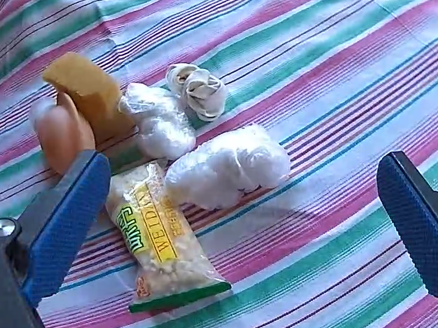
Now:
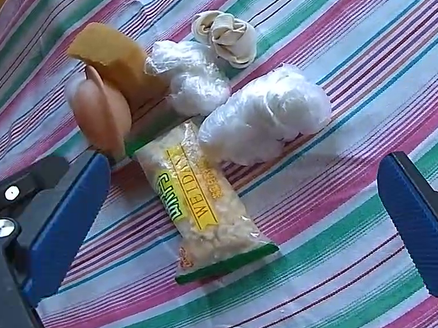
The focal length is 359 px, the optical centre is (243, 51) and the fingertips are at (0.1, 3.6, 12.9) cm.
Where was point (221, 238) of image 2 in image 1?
[179, 272]
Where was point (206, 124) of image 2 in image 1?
[176, 167]
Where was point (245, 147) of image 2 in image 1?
[209, 192]
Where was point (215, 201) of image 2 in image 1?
[175, 238]
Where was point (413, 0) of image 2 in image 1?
[371, 82]
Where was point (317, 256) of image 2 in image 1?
[267, 296]
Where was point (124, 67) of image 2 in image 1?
[99, 101]
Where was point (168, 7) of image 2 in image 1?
[141, 51]
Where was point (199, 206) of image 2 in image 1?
[161, 241]
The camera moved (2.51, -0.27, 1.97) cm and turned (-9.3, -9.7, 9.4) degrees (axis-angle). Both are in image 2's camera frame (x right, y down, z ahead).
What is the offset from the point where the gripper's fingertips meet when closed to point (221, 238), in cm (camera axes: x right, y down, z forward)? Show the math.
Match in image 1: (179, 272)
Lens distortion: large, but it mostly cancels out here
Without the rotation = (179, 272) rotated by (9.3, 9.7, -9.4) degrees = (272, 199)
Shift in x = 272 - 221 = 51 px
Pixels from centre = 272 - 243 = 29 px
Depth = (focal length · move right - pixels from centre · move ahead) / shift = (359 · 2.51 - 29 · 1.97) / 51 = (901.09 - 57.13) / 51 = 843.96 / 51 = 16.5 cm
Right of the camera ≈ -1.1 cm
Down from the camera ≈ 9.5 cm
From the fingertips = (right, down, depth) - fingertips = (-1.1, 9.5, 16.5) - (0.1, 3.6, 12.9) = (-1.2, 5.9, 3.6) cm
If I closed now, would that point be between the fingertips? no
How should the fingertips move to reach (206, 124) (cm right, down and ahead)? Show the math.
Match in image 1: (176, 167)
Lens distortion: small
Without the rotation = (176, 167) rotated by (9.3, 9.7, -9.4) degrees = (253, 108)
Shift in x = 253 - 206 = 47 px
Pixels from centre = 253 - 243 = 10 px
Depth = (focal length · move right - pixels from centre · move ahead) / shift = (359 · 2.51 - 10 · 1.97) / 47 = (901.09 - 19.7) / 47 = 881.39 / 47 = 18.8 cm
Right of the camera = (x - centre x) · depth / focal length = (206 - 243) · 18.8 / 359 = -1.9 cm
Down from the camera = (y - centre y) · depth / focal length = (124 - 51) · 18.8 / 359 = 3.8 cm
From the fingertips = (right, down, depth) - fingertips = (-1.9, 3.8, 18.8) - (0.1, 3.6, 12.9) = (-2.0, 0.2, 5.9) cm
If I closed now, would that point be between the fingertips? no
